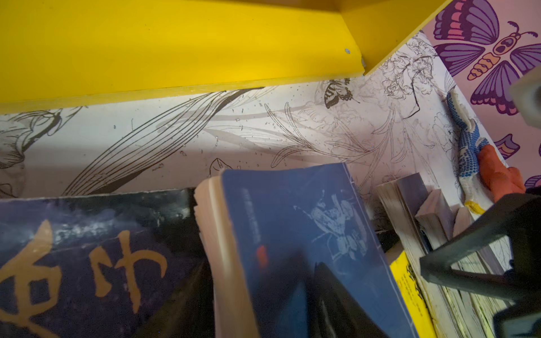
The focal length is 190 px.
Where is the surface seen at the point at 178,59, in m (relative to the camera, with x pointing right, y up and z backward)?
(-0.080, 0.098, -0.187)

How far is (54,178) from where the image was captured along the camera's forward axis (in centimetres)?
13.6

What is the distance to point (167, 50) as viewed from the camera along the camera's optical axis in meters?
0.186

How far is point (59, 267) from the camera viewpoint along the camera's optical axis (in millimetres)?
85

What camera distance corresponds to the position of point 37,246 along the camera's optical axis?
83 millimetres

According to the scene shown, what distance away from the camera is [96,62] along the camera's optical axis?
0.523 ft

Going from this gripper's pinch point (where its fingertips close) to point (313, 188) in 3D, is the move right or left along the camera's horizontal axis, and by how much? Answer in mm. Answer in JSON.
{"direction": "right", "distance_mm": 36}

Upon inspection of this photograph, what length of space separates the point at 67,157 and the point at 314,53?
0.949 feet

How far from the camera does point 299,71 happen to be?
0.243 m

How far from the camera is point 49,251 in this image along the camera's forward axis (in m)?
0.085

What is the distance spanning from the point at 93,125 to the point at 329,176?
192mm

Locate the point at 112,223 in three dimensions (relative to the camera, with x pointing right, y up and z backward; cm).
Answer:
(-7.4, -2.8, -9.6)

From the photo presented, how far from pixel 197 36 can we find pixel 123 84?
9.2 centimetres

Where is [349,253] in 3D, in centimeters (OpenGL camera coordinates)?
(5.8, -5.3, -12.1)

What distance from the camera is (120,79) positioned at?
0.532 ft

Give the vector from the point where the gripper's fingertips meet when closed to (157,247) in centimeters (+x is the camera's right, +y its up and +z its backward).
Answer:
(-5.5, 0.9, -0.9)

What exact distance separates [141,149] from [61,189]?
5.6cm

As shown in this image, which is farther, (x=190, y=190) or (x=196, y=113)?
(x=196, y=113)

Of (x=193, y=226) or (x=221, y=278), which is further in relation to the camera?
(x=193, y=226)

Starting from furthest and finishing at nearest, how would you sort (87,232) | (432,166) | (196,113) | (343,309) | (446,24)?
(446,24), (432,166), (196,113), (87,232), (343,309)

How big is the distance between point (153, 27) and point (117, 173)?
139mm

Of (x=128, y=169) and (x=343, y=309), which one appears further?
(x=128, y=169)

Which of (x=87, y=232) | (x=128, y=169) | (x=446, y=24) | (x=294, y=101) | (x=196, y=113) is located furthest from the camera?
(x=446, y=24)

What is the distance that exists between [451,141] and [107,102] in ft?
1.657

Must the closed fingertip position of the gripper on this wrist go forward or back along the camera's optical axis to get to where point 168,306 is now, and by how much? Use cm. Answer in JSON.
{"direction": "back", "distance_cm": 2.8}

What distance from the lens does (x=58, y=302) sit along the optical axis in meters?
0.084

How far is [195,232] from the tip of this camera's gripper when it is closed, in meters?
0.044
